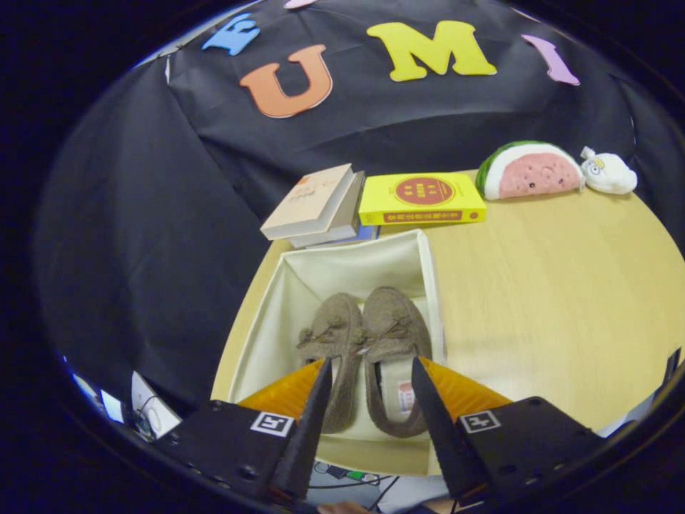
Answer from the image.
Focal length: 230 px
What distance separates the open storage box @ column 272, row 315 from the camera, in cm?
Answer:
The depth at the open storage box @ column 272, row 315 is 25.6 cm.
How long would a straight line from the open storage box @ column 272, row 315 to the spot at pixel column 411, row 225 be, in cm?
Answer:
Taking depth into account, the open storage box @ column 272, row 315 and the spot at pixel column 411, row 225 are 37.0 cm apart.
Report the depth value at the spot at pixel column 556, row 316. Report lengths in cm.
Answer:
Seen from the camera, the spot at pixel column 556, row 316 lies at a depth of 21.6 cm.
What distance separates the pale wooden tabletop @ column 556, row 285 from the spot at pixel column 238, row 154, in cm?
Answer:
The distance of the pale wooden tabletop @ column 556, row 285 from the spot at pixel column 238, row 154 is about 111.8 cm.
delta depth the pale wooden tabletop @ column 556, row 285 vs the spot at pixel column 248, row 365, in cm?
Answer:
Taking the spot at pixel column 248, row 365 as the reference, the pale wooden tabletop @ column 556, row 285 is farther away by 5.1 cm.
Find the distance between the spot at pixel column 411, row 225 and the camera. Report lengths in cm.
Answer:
Looking through the camera, the spot at pixel column 411, row 225 is about 49.2 cm away.
